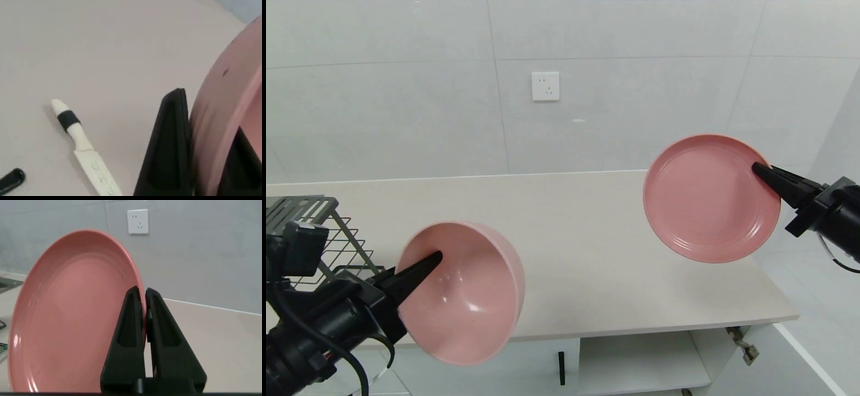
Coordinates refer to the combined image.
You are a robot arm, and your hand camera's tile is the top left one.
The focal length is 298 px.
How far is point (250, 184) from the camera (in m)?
0.080
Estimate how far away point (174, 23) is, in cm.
75.9
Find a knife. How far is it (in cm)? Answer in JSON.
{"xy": [90, 162], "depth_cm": 37.6}
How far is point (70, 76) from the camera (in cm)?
50.0
